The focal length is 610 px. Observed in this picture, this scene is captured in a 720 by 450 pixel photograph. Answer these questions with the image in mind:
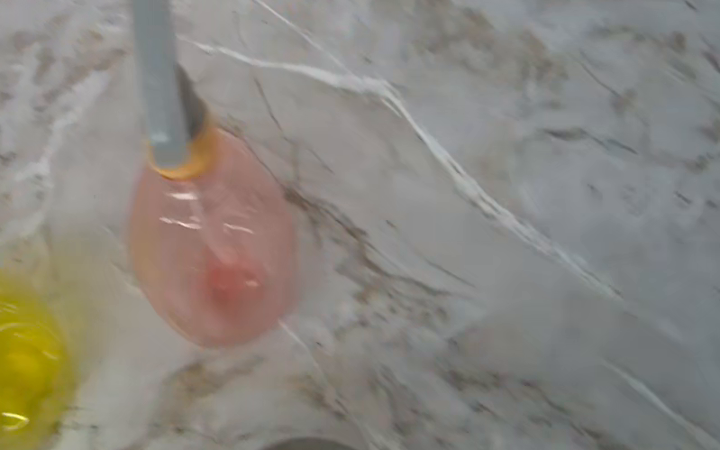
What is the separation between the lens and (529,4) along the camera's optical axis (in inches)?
18.41

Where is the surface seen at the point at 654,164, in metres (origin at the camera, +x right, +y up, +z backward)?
(0.158, 0.032, -0.403)

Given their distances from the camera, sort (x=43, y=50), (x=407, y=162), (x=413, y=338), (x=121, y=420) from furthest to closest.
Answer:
(x=43, y=50)
(x=407, y=162)
(x=413, y=338)
(x=121, y=420)

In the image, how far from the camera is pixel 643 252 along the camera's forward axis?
37.5 cm

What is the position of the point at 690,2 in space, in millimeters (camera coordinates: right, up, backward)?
(204, 135, -471)

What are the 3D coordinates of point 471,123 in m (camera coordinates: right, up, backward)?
(0.064, 0.059, -0.414)

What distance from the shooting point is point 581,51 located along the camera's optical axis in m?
0.446

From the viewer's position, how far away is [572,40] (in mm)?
451

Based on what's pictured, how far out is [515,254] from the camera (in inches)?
14.54

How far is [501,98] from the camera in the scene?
425mm

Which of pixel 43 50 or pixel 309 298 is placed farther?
pixel 43 50

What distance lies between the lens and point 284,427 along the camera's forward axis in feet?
1.020

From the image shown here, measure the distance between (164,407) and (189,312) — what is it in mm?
53

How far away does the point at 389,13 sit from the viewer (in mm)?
461

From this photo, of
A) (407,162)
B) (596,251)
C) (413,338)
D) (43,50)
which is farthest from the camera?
(43,50)

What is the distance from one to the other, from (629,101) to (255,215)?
26.1 centimetres

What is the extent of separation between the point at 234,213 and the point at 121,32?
0.874 ft

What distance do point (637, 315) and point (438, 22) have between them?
8.63 inches

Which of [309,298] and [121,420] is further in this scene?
[309,298]

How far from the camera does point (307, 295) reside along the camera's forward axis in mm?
348

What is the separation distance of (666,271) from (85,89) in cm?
37.6

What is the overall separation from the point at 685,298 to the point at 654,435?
0.235 ft
